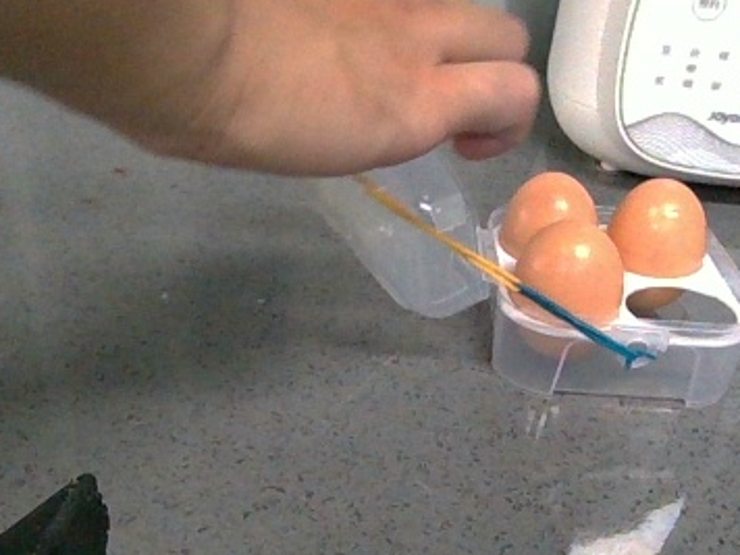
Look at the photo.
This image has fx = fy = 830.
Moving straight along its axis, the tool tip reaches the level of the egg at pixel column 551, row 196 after 245 millimetres.
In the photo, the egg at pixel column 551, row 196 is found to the right of the gripper.
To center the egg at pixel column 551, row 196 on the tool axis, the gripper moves 66 millimetres right and 52 millimetres down.
